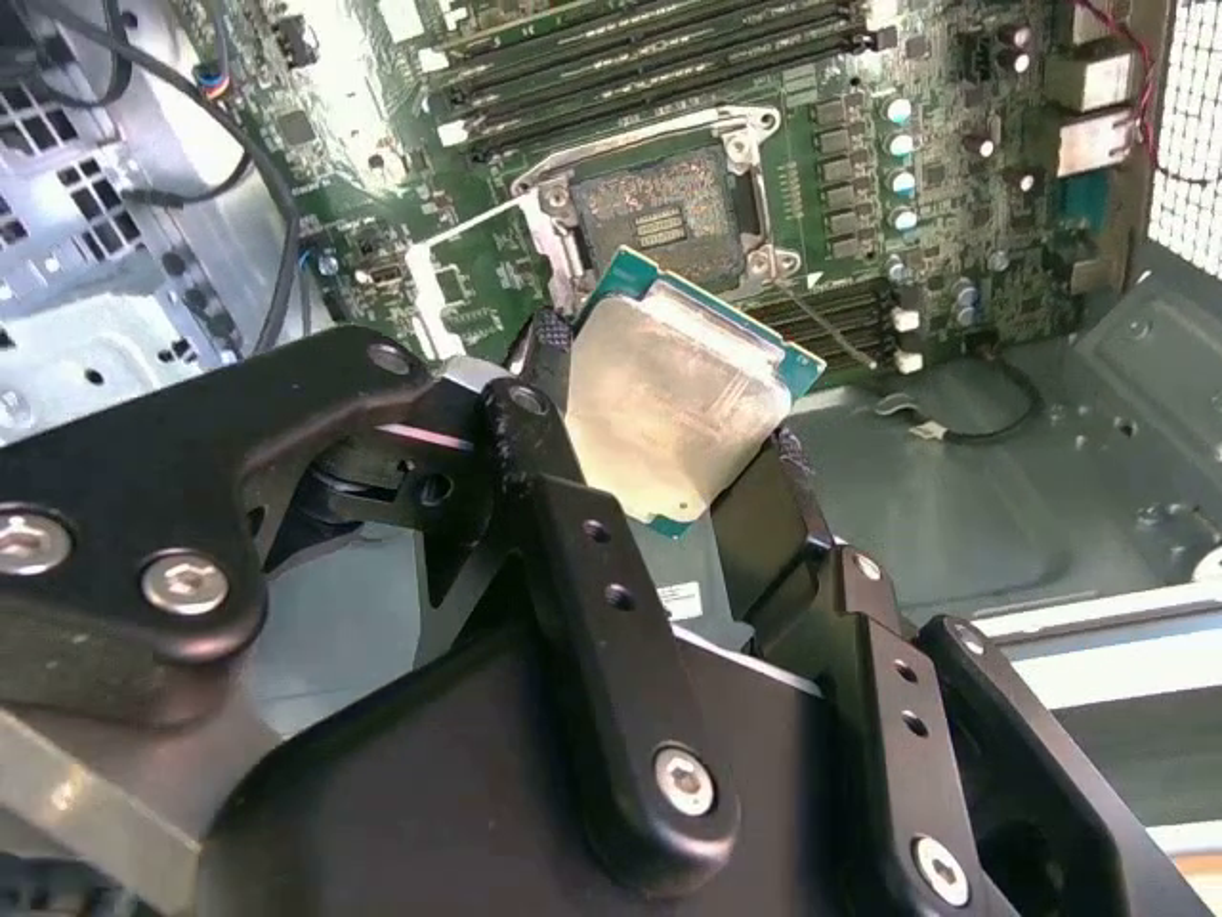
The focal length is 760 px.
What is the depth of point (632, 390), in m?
0.141
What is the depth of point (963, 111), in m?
0.271
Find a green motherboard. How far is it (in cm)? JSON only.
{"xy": [833, 163], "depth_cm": 27.6}
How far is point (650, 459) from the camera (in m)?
0.150
